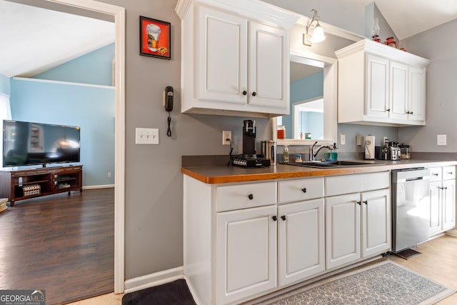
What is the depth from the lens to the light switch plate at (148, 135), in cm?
167.2
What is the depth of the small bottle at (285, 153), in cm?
221.3
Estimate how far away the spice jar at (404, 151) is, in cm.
298.6
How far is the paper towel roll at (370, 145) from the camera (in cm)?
272.7
